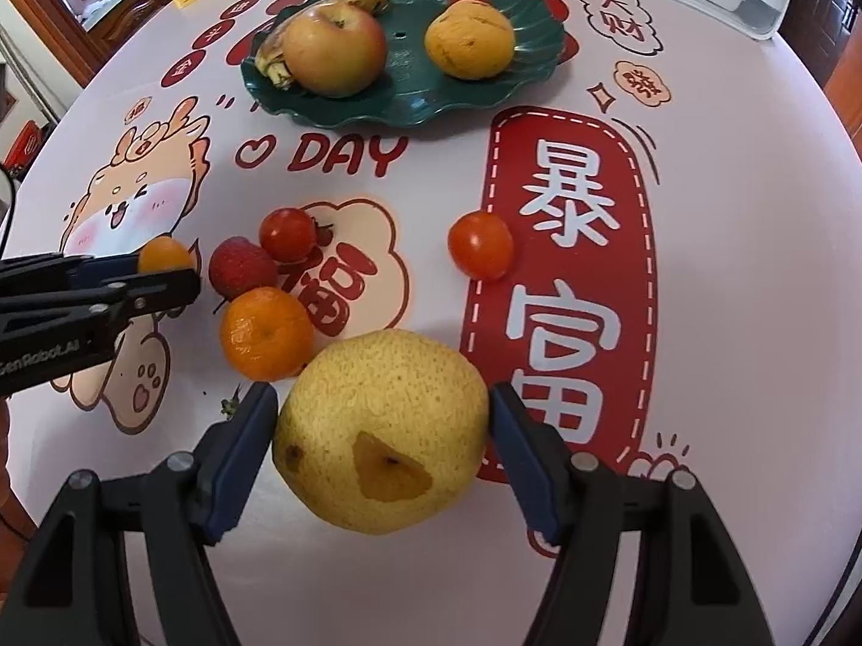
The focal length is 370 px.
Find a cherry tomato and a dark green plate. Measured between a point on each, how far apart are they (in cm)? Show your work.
Cherry tomato: at (479, 239), depth: about 14.8 cm
Dark green plate: at (411, 91), depth: about 21.2 cm
Offset in the image plane: about 10.7 cm
Depth offset = 21.2 - 14.8 = 6.4 cm
Straight-line distance = sqrt(offset in the image plane^2 + depth offset^2) = sqrt(10.7^2 + 6.4^2) = 12.5 cm
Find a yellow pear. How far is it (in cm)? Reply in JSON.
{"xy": [381, 434], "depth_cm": 9.4}
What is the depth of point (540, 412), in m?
0.139
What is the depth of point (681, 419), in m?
0.122
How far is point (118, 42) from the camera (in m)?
0.897
